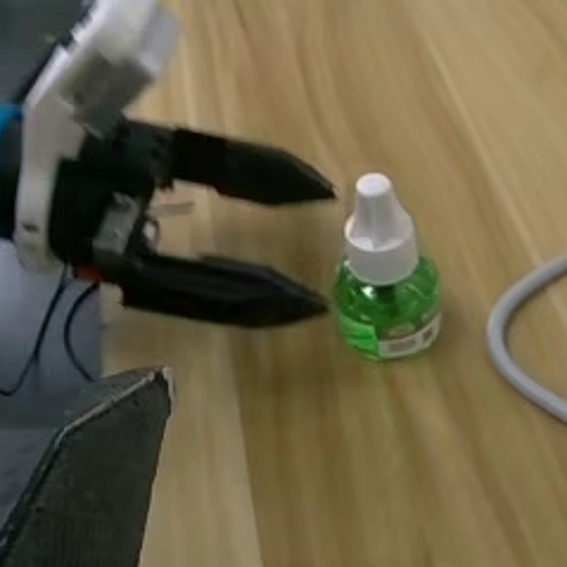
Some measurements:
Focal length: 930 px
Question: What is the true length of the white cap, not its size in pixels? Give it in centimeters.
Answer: 4.5

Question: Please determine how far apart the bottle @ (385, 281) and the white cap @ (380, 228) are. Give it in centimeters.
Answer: 2.3

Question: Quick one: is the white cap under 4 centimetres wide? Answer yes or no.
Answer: yes

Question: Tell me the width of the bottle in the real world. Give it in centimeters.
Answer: 3.7

